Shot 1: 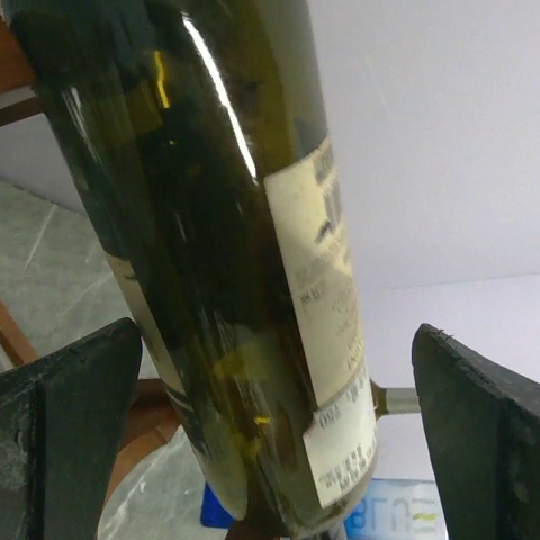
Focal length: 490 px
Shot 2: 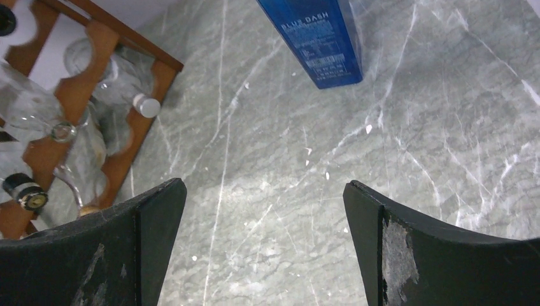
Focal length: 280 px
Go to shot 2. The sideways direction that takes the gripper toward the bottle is left.
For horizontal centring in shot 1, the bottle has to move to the right.
